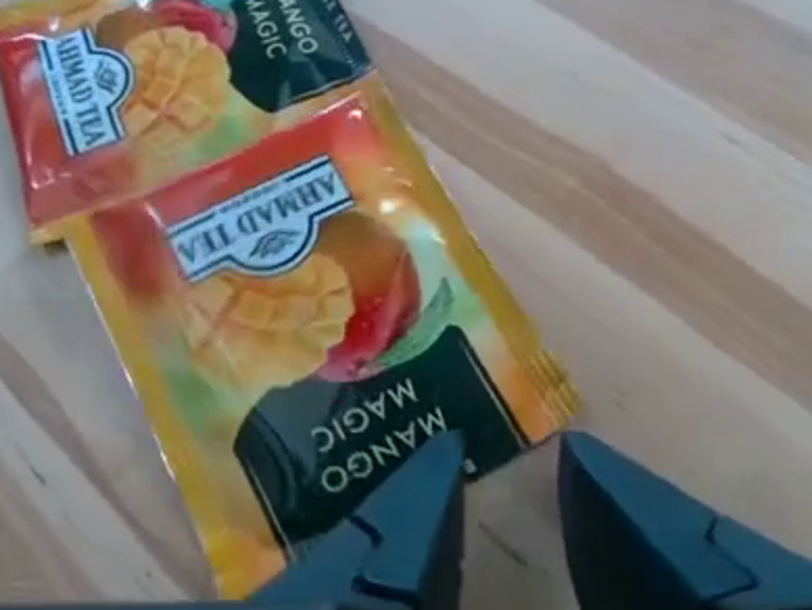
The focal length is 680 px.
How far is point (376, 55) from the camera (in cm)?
14.6
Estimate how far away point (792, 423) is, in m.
0.112
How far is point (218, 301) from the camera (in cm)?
12.3
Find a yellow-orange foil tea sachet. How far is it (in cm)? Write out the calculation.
Pixel: (322, 331)
Edges: (149, 413), (477, 249)
Span in the image = sqrt((477 - 149)**2 + (413 - 249)**2) = 367 px
Real span ~ 6.5 cm
Depth = focal length * real span / span in the image = 680 * 6.5 / 367 = 12.0 cm
